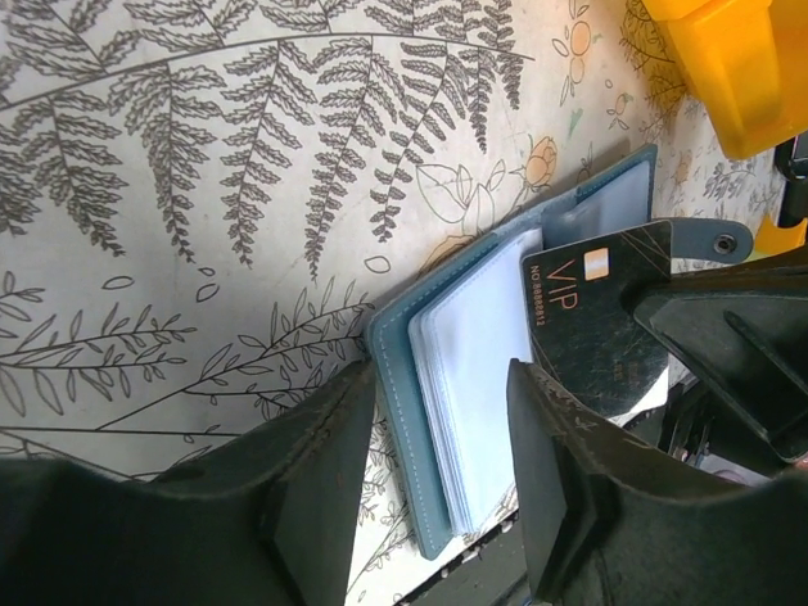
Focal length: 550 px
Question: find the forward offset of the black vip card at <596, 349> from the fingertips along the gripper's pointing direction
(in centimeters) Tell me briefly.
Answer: Still 4cm.

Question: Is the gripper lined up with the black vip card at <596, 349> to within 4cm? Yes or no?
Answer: No.

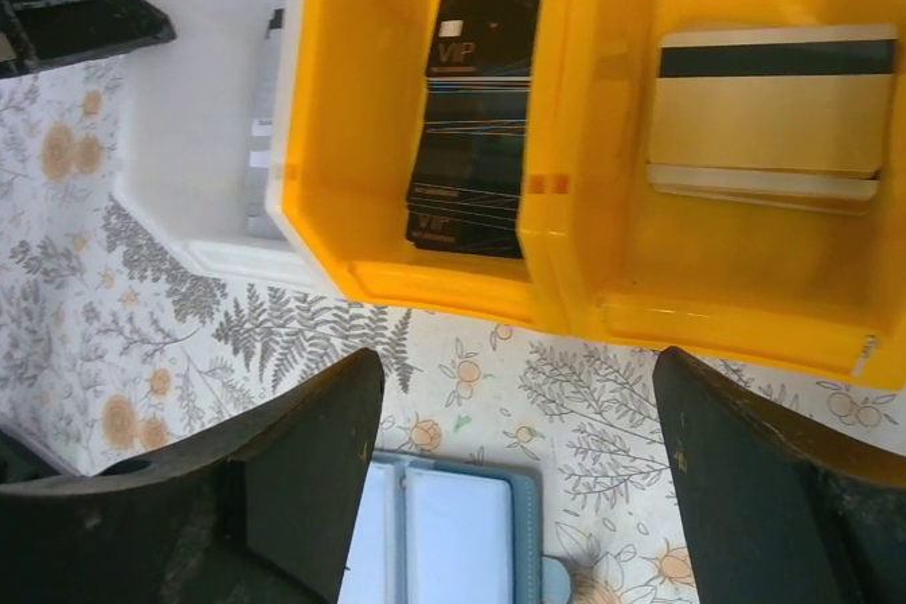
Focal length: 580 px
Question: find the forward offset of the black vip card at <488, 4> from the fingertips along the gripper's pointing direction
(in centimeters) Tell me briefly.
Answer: Still 21cm.

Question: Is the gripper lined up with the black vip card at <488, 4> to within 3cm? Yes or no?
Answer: Yes.

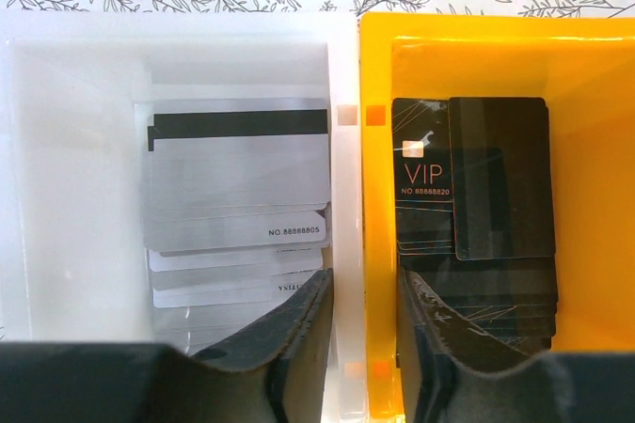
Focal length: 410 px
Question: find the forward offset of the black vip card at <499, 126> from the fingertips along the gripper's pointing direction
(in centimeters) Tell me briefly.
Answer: Still 10cm.

